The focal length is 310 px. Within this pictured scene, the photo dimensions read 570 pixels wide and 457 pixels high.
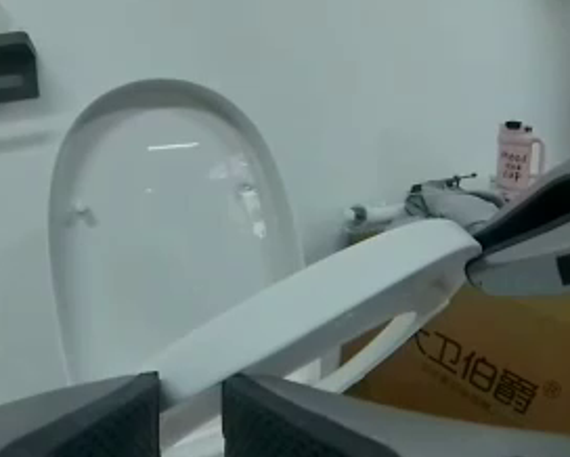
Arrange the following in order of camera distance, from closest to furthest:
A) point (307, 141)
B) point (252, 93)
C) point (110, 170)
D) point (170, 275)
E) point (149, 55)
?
1. point (110, 170)
2. point (170, 275)
3. point (149, 55)
4. point (252, 93)
5. point (307, 141)

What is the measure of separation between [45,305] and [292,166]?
646 millimetres

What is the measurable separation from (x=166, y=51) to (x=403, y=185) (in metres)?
0.79

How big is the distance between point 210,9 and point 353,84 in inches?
16.65

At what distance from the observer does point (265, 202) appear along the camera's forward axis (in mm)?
512

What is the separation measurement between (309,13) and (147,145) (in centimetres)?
58.5

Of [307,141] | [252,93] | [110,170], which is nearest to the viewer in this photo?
[110,170]

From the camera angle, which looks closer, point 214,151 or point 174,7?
point 214,151

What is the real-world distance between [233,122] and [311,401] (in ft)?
1.48

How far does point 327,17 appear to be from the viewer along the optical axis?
75.2cm

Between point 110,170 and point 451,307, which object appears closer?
point 110,170

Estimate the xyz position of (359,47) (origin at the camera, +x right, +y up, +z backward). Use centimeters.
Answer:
(22.5, 49.0, -82.4)

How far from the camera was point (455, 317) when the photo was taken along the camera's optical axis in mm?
676

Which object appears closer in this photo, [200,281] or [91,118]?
[91,118]

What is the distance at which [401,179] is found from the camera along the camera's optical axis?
100.6 cm

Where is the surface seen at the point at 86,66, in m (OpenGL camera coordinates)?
(-0.357, 0.316, -0.474)

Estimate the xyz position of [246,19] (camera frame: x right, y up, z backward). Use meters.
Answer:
(-0.063, 0.468, -0.634)

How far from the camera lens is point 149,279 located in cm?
41.7

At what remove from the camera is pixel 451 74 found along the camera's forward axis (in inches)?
42.86

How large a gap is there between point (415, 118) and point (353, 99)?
28.6 cm

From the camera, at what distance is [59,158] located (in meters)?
0.31

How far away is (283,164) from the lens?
75.7 centimetres

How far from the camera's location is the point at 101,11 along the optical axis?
46.4 centimetres
